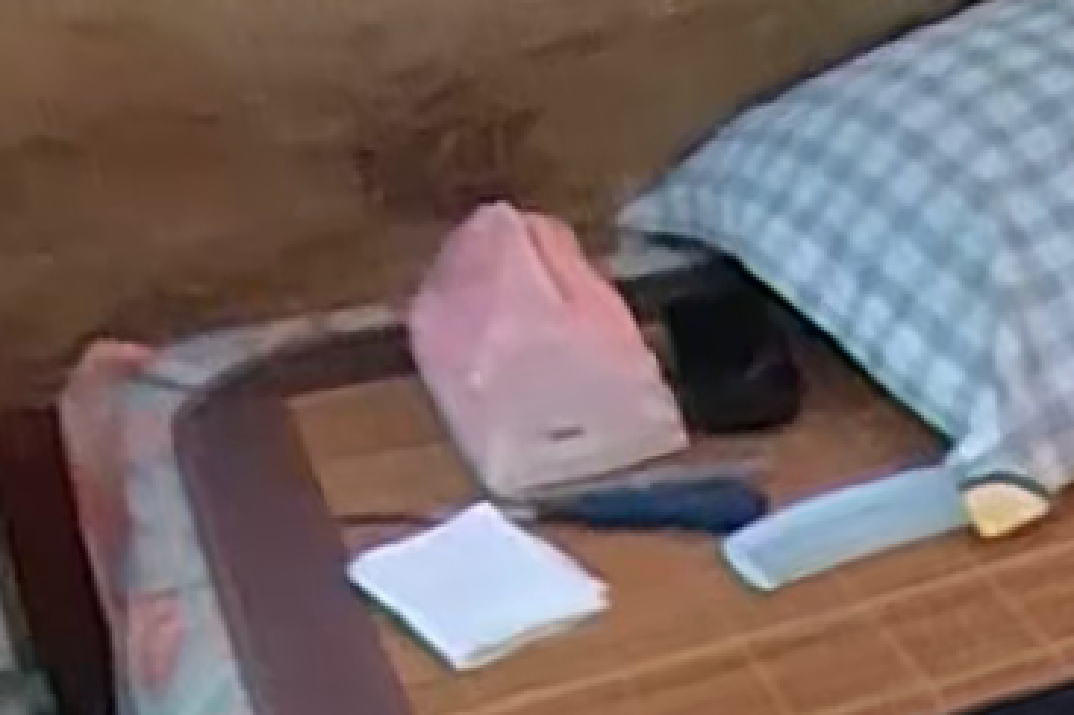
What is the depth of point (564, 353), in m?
0.90
